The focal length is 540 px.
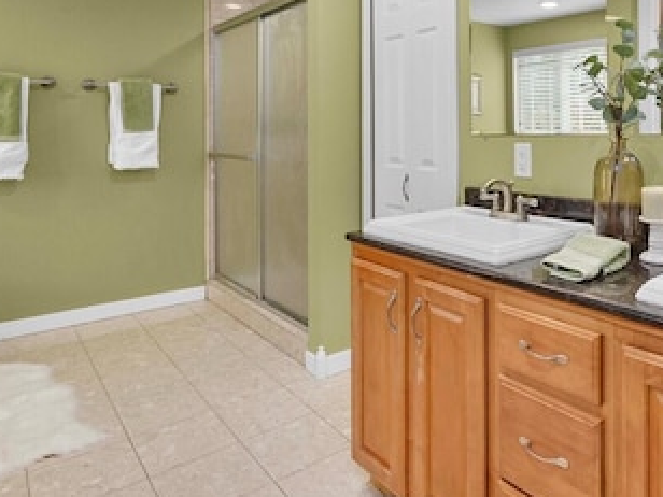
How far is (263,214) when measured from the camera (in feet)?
11.6

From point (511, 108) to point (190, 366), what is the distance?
6.89ft

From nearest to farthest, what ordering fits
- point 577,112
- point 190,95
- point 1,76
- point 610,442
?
point 610,442, point 577,112, point 1,76, point 190,95

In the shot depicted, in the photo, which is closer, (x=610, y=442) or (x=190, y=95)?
(x=610, y=442)

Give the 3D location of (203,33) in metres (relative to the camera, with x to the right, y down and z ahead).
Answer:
(-0.85, -1.52, 3.90)

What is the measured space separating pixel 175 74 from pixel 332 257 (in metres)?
1.96

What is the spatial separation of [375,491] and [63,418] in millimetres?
1424

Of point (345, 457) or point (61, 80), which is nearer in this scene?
point (345, 457)

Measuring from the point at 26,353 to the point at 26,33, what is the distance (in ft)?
5.90

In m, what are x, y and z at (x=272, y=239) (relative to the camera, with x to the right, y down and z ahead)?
(-0.31, -0.08, 3.47)

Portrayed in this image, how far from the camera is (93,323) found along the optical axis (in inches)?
152

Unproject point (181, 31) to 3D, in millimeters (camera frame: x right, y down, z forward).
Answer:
(-973, -1503, 3828)

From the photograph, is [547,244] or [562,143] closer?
[547,244]

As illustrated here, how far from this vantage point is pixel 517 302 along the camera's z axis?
1180 millimetres

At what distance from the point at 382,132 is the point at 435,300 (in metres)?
1.33

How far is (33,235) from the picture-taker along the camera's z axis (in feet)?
12.1

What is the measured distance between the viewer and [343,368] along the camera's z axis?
9.39 feet

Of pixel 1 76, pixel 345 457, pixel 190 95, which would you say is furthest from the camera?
pixel 190 95

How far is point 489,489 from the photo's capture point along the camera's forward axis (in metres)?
1.36

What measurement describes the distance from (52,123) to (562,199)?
10.2ft

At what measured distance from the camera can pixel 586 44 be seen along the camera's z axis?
4.95 ft

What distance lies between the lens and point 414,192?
241cm

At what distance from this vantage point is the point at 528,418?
120 centimetres
